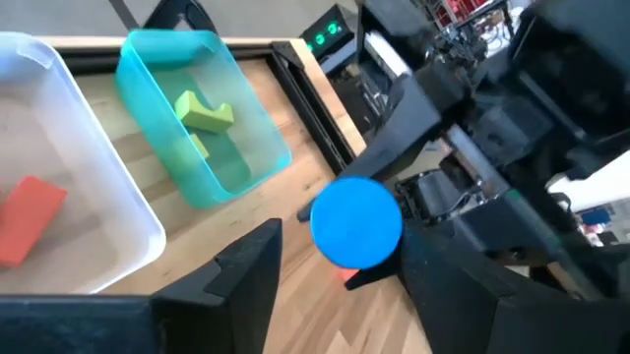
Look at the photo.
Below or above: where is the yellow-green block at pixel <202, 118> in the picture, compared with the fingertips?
above
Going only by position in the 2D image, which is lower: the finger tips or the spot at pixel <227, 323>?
the spot at pixel <227, 323>
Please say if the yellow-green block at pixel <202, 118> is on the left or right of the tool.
left
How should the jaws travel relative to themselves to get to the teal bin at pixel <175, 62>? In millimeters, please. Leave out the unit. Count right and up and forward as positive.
(-183, 59, 313)
